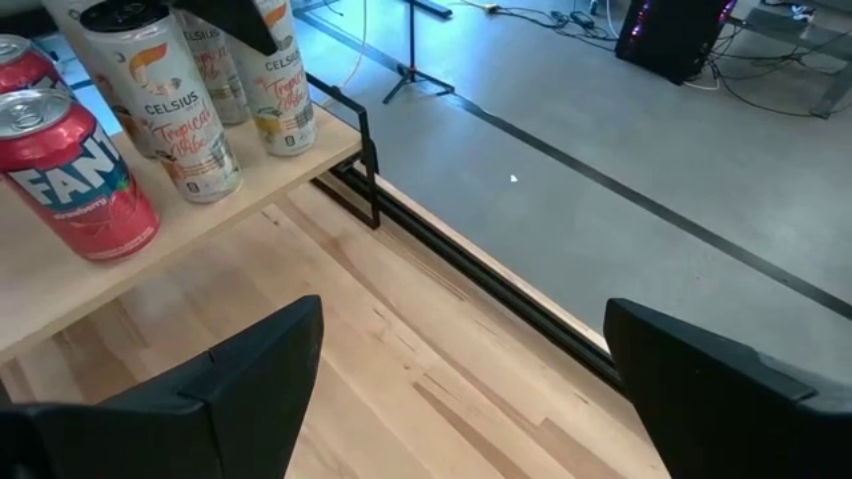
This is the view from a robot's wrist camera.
Would the silver can at 205,37 need to be moved right to sit directly in line with the unmoving gripper? Answer in JSON. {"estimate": true}
camera frame: the location of the white can at 273,77 relative to the red can at 63,166, as left/right, up/down, forward/back distances? I need it in centimeters. Positive means left and down and forward. Answer in JSON. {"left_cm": -9.6, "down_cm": -9.3, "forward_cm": 10.0}
Which direction on screen, down or up, brings the silver can at 205,37 to the red can at 63,166? Answer in JSON. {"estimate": "down"}
